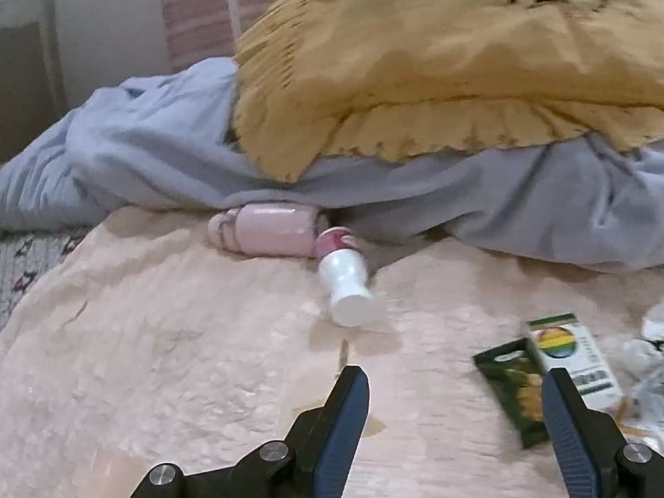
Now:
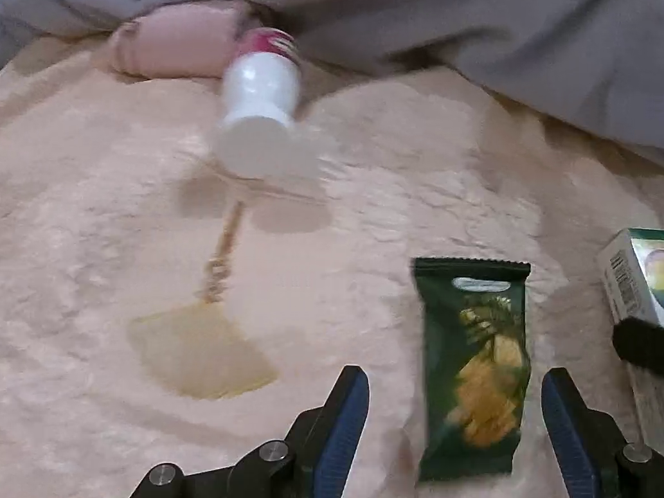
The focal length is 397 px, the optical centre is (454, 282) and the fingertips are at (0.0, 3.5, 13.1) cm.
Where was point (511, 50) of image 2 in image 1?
[487, 221]
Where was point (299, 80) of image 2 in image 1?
[364, 262]
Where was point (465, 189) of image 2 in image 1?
[472, 316]
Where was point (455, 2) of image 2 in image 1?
[448, 199]
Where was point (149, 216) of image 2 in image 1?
[292, 352]
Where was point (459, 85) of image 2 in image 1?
[461, 249]
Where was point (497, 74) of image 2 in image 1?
[483, 237]
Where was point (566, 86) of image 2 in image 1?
[525, 237]
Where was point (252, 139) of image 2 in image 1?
[351, 306]
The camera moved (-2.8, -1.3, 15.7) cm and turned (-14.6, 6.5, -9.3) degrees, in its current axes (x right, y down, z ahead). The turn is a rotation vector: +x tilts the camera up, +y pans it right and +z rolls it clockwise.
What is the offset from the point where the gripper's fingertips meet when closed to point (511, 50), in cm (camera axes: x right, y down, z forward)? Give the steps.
In image 1: (487, 221)
Lens distortion: too large to triangulate
Estimated depth ≈ 21.1 cm
Right of the camera ≈ 3.5 cm
Down from the camera ≈ -14.2 cm
From the fingertips = (right, down, depth) − fingertips = (3.5, -14.2, 21.1) − (0.0, 3.5, 13.1) = (3.5, -17.7, 8.0) cm
Would the fingertips close on that exact spot? no
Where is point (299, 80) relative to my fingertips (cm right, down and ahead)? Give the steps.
In image 1: (364, 262)
Lens distortion: too large to triangulate
Estimated depth ≈ 19.3 cm
Right of the camera ≈ -8.8 cm
Down from the camera ≈ -11.6 cm
From the fingertips = (right, down, depth) − fingertips = (-8.8, -11.6, 19.3) − (0.0, 3.5, 13.1) = (-8.8, -15.1, 6.2) cm
Would the fingertips close on that exact spot? no
